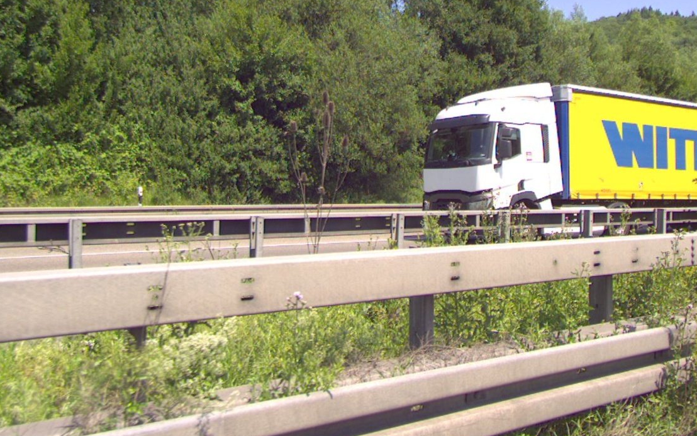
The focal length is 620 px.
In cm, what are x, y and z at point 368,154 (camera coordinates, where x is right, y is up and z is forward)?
(81, 265, 2675)

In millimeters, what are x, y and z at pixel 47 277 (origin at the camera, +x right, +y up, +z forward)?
(-4331, -826, 8733)

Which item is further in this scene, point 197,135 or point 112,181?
point 197,135

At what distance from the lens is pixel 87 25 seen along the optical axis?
80.8ft

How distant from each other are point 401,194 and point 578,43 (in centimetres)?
1903

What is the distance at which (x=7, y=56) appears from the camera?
2099 cm

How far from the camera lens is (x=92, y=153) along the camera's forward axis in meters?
22.4

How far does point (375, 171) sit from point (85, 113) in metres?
12.9

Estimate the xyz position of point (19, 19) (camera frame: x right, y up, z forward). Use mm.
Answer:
(-12299, 7115, 22015)

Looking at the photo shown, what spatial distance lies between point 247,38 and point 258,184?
606 cm

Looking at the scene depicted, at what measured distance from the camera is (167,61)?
2585 cm

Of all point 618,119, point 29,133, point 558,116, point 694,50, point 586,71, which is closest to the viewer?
point 558,116

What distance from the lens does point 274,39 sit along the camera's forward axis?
25.2 metres

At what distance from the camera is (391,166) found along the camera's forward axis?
102 ft

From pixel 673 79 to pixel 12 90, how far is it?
136ft

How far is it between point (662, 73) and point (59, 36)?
3940 cm

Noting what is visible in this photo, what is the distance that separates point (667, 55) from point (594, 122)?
1400 inches

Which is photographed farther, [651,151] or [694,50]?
[694,50]

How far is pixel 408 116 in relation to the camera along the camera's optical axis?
89.0 feet

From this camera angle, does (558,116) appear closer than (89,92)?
Yes

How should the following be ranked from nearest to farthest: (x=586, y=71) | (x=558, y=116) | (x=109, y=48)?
(x=558, y=116), (x=109, y=48), (x=586, y=71)

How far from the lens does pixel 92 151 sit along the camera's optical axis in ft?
74.4

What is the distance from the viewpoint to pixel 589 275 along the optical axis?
359 centimetres
